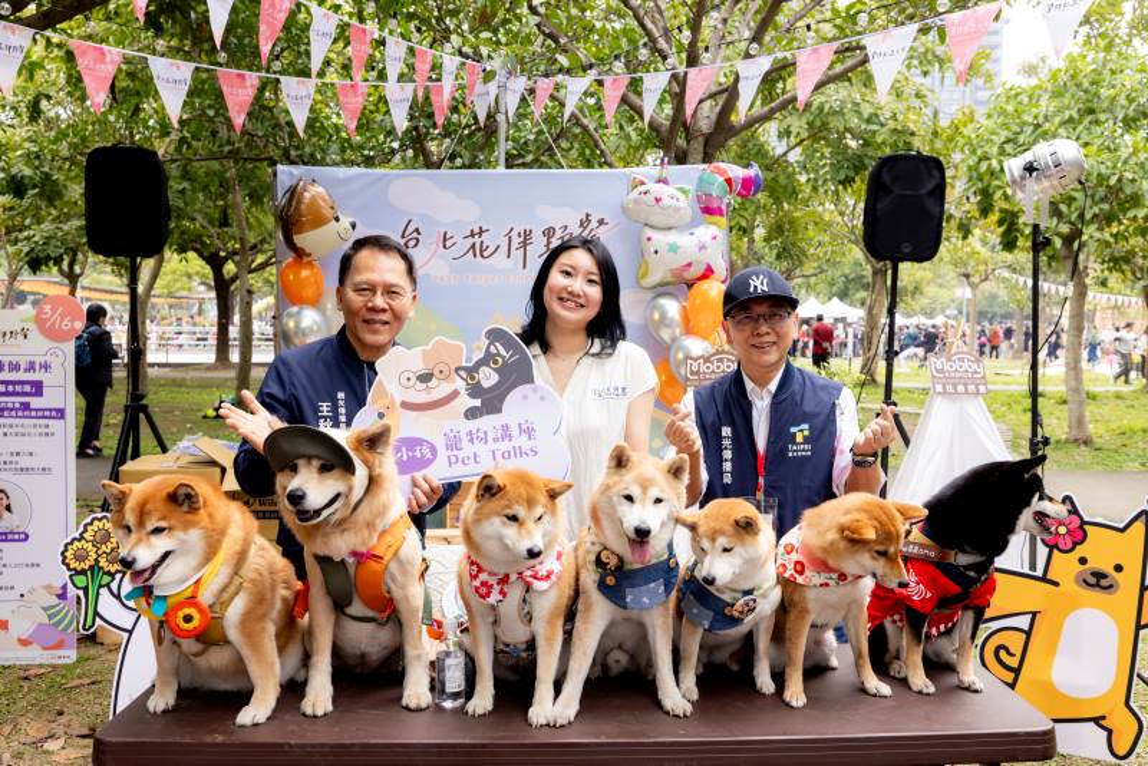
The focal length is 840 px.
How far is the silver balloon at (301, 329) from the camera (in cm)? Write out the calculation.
Edge pixels: (279, 326), (328, 326)
True size ≈ 31.8 cm
Size in pixels = 328 − 279 = 49 px
Distance from the camera = focal length × true size ÷ size in pixels = 840 × 31.8 ÷ 49 = 545.1 cm
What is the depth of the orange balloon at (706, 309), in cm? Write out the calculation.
Edge pixels: (710, 278), (706, 339)
True size ≈ 40.0 cm
Size in pixels = √((710 − 706)² + (339 − 278)²) = 61 px
Distance from the camera = focal length × true size ÷ size in pixels = 840 × 40.0 ÷ 61 = 550.8 cm
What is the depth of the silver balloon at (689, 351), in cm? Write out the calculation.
Edge pixels: (708, 342), (676, 376)
True size ≈ 30.1 cm
Size in pixels = √((708 − 676)² + (376 − 342)²) = 47 px
Distance from the camera = focal length × true size ÷ size in pixels = 840 × 30.1 ÷ 47 = 538.0 cm
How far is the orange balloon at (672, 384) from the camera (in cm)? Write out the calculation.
Edge pixels: (655, 364), (680, 402)
True size ≈ 30.2 cm
Size in pixels = √((680 − 655)² + (402 − 364)²) = 45 px
Distance from the camera = focal length × true size ÷ size in pixels = 840 × 30.2 ÷ 45 = 563.7 cm
